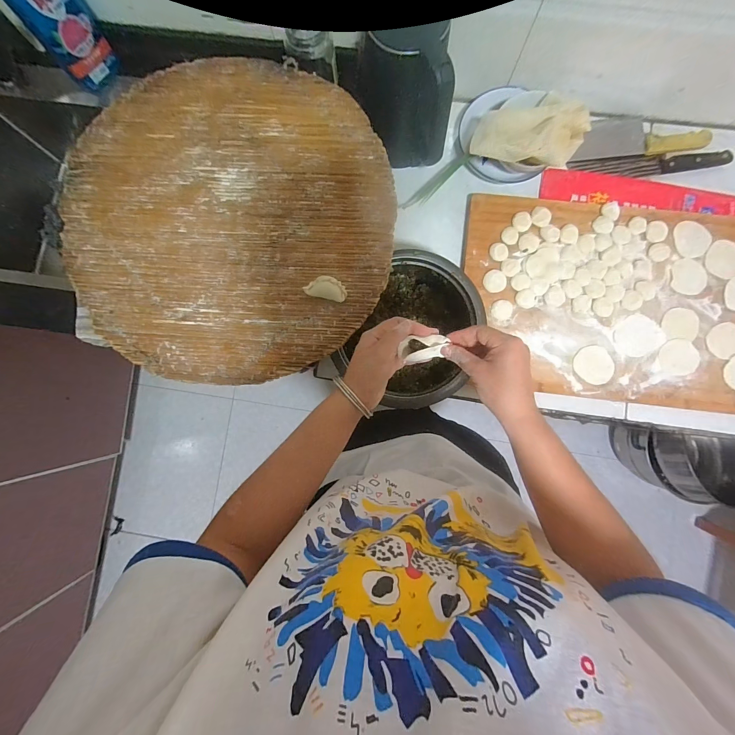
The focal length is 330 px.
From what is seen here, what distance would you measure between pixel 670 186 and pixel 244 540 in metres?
0.956

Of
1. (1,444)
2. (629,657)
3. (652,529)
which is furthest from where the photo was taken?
(652,529)

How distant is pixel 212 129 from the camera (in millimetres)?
509

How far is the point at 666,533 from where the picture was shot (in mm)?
1271

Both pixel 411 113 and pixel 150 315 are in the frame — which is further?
pixel 411 113

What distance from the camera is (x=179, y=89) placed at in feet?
1.684

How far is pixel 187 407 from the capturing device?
1.378 m

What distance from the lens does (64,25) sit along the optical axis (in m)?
0.547

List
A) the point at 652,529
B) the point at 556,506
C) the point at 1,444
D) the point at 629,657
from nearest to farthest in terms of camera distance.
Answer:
the point at 629,657 < the point at 556,506 < the point at 1,444 < the point at 652,529

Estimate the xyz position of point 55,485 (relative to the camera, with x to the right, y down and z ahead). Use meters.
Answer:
(-0.984, 0.372, 1.032)

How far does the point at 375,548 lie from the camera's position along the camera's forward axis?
0.241 meters

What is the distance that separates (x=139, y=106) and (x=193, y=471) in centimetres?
126.4

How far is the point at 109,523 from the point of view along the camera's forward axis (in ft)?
4.402

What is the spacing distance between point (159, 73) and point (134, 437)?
1317 mm

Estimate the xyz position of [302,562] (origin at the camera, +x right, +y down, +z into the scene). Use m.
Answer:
(-0.051, 0.152, 0.255)

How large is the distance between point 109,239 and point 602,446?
1.633 metres

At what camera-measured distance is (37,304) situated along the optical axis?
871 millimetres

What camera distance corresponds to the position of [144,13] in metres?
0.593

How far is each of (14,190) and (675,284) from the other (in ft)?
4.568

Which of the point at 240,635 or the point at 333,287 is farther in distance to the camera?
the point at 333,287

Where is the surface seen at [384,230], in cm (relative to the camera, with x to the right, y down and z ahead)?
(2.6, -20.3, 48.6)

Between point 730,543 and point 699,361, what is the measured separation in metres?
1.128
